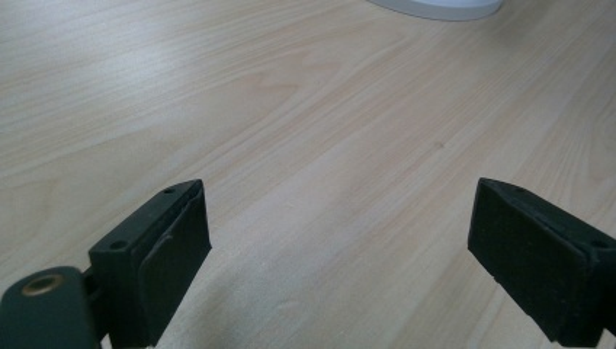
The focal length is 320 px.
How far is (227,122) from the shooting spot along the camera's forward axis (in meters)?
0.174

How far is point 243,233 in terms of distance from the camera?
14.0 centimetres

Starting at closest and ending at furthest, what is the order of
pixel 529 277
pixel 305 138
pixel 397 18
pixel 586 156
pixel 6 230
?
pixel 529 277
pixel 6 230
pixel 305 138
pixel 586 156
pixel 397 18

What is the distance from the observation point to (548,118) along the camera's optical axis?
0.221 m

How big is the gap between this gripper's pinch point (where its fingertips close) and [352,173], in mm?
56

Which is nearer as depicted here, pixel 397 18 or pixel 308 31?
pixel 308 31

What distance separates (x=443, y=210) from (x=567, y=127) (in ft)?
0.443

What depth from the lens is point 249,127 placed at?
0.572 feet

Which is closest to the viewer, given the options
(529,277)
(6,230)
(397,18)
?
(529,277)

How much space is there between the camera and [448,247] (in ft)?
0.496

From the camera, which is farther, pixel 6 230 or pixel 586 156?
pixel 586 156

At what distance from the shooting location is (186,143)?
0.532 ft

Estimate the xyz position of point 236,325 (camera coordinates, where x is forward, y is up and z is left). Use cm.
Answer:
(11.9, -5.7, 2.7)

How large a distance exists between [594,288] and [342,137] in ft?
0.436

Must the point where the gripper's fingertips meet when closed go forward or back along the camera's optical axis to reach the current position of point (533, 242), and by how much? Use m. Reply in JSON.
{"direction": "back", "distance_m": 0.041}

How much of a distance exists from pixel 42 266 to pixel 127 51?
0.440 feet

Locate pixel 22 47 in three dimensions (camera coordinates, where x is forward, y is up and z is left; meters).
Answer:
(0.182, 0.074, 0.166)

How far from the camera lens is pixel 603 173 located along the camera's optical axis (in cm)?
19.8

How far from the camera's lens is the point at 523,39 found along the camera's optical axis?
0.280 metres

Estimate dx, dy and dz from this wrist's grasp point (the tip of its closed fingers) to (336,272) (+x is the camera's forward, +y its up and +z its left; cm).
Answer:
(2.3, -3.5, -0.3)

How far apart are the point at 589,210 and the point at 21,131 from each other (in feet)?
0.995

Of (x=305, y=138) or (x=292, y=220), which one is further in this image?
(x=305, y=138)

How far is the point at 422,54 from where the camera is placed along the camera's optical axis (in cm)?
24.2

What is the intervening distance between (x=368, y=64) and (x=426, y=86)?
1.71 inches

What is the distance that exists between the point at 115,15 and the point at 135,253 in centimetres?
21.8

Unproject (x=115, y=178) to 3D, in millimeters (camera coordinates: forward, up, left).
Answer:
(145, -2, 89)

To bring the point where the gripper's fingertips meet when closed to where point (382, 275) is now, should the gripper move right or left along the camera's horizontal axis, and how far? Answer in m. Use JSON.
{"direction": "right", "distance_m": 0.023}
